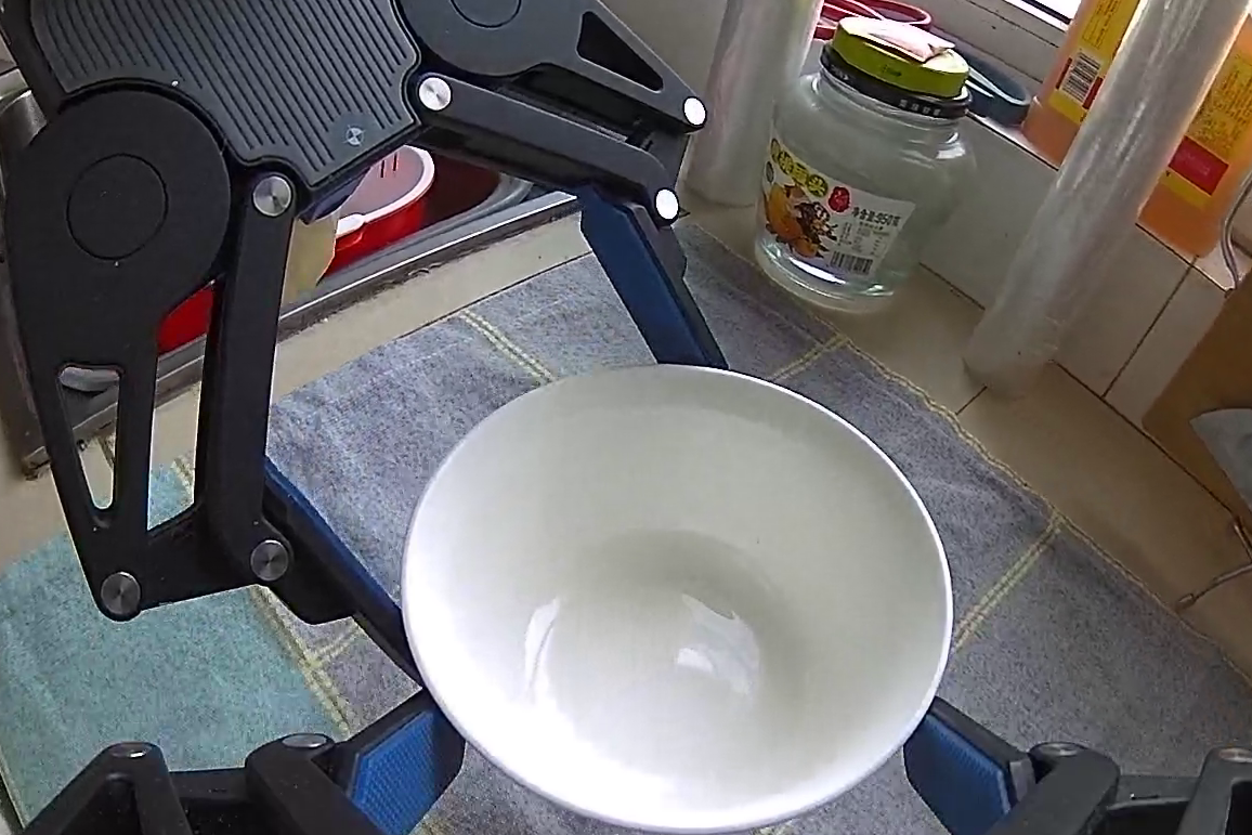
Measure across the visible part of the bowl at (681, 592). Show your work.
Physical span ≈ 10.1 cm
Opposite edges: (401, 578), (953, 621)
Span in pixels = sqrt((953 - 401)^2 + (621 - 578)^2) = 554 px
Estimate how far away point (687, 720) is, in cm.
16.1
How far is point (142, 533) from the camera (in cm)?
10.9
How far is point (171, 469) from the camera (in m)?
0.280
